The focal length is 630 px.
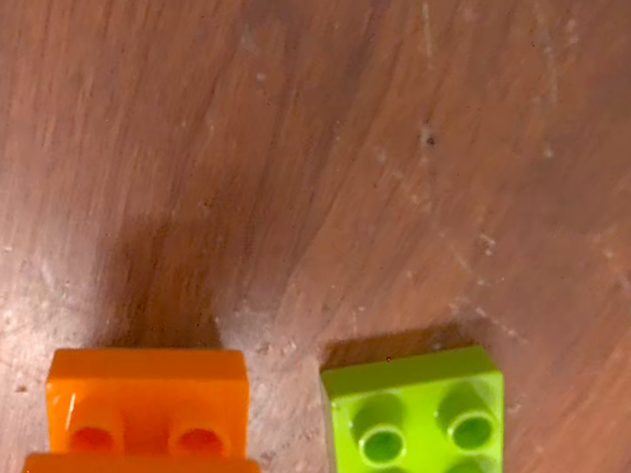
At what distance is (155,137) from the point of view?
10.9cm

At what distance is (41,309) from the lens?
115 millimetres

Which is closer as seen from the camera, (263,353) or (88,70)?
(88,70)

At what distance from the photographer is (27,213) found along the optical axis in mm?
109

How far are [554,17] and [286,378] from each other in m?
0.075

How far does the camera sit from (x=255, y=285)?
12.2cm

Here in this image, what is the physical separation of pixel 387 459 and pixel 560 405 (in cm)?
4.2

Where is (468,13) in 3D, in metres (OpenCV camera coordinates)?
(0.023, -0.034, 0.114)

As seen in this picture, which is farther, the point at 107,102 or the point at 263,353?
the point at 263,353

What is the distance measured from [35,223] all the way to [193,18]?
0.045m

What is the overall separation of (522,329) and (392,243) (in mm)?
32

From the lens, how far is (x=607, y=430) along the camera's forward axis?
0.149 metres

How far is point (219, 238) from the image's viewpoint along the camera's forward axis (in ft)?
0.386

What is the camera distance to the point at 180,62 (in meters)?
0.106

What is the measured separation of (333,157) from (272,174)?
1.1 centimetres

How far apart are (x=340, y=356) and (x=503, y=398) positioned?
0.116 feet

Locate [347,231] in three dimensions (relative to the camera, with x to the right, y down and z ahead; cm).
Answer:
(0.5, -0.1, 12.2)

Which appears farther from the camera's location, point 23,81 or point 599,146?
point 599,146

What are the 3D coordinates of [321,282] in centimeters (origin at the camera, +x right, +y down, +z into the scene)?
(0.0, 0.8, 12.5)

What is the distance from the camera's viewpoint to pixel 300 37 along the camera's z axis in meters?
0.109

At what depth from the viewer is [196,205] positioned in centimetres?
11.5
